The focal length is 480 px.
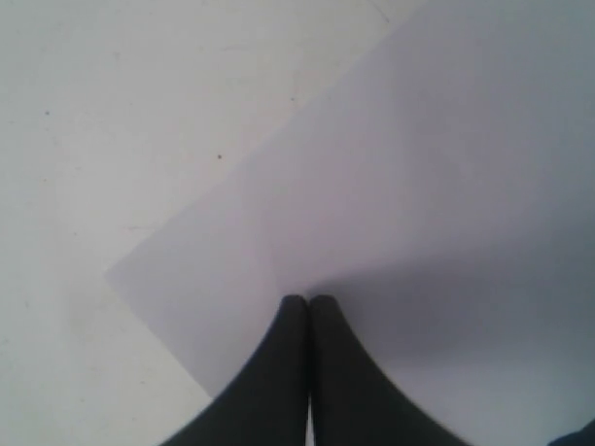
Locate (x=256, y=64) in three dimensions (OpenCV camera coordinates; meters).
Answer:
(-0.010, -0.038, 0.113)

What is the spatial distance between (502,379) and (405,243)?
0.04 meters

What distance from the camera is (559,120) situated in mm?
116

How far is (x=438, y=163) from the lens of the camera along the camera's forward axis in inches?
4.61

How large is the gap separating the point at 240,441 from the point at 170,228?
6.5 cm

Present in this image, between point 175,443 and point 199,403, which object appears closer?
point 175,443

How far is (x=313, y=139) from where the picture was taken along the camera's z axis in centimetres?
11.5

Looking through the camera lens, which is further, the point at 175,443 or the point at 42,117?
the point at 42,117

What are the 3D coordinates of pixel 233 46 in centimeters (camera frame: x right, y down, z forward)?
(-1.5, -4.2, 11.2)

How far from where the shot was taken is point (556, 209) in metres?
0.12

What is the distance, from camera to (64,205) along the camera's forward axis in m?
0.12

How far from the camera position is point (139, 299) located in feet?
0.39

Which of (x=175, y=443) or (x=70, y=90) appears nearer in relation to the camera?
(x=175, y=443)

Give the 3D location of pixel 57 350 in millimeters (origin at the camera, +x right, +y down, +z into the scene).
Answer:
(-59, 31, 121)

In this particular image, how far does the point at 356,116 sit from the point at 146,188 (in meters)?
0.05

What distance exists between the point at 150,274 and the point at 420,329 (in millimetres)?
69

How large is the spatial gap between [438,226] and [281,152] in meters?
0.04

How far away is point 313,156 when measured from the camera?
11.6 cm

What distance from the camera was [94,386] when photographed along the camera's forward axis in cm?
12.2

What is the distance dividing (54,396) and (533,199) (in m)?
0.13

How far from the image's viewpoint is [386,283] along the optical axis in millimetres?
121
